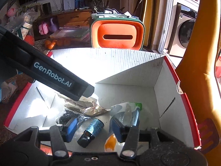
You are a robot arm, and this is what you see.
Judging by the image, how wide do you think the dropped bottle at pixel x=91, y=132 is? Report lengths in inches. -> 0.9 in
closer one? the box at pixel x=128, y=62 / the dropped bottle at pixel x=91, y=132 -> the dropped bottle
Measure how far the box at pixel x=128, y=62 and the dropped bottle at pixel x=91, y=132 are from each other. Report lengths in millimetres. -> It comes to 176 mm.
